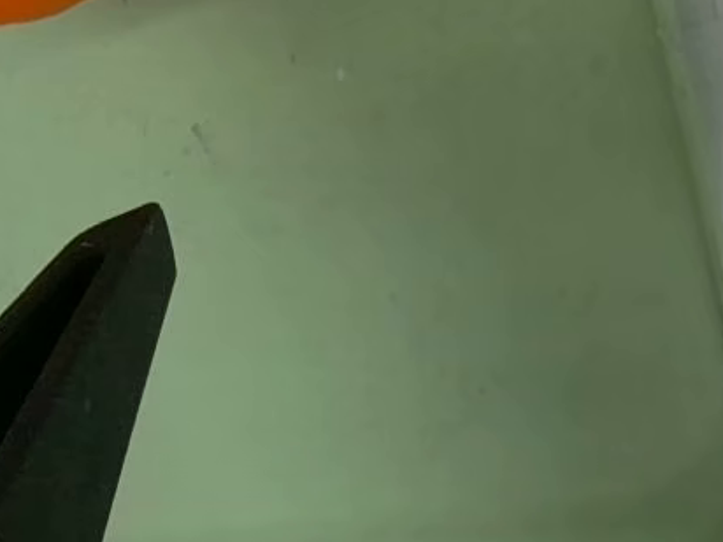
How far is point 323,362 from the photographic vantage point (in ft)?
0.831

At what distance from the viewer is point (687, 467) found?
0.221 m

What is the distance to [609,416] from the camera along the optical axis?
0.225 meters

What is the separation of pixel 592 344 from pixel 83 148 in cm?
12.3

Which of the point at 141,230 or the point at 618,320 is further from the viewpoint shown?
the point at 618,320

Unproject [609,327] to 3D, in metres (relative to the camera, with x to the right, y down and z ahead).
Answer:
(0.049, 0.011, 0.220)

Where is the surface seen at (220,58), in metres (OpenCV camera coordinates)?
(-0.028, -0.044, 0.243)

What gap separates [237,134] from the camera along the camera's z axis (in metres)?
0.246

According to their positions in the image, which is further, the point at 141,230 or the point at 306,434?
the point at 306,434

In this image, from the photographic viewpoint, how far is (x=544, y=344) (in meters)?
0.227

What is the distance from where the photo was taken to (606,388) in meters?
0.224

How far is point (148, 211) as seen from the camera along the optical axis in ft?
0.386

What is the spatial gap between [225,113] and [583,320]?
8.7 centimetres

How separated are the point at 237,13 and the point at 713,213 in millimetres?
104

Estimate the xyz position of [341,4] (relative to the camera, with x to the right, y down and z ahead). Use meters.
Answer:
(-0.003, -0.052, 0.226)

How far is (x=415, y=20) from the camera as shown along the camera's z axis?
22.0cm

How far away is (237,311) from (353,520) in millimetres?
55

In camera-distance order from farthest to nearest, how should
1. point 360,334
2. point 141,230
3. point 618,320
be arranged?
point 360,334
point 618,320
point 141,230

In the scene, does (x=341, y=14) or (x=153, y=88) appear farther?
(x=153, y=88)

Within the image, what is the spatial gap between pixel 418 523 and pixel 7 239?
4.72 inches

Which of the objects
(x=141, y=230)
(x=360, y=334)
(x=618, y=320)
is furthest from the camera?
(x=360, y=334)

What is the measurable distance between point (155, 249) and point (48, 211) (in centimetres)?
16.8

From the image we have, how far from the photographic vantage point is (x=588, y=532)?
0.236m
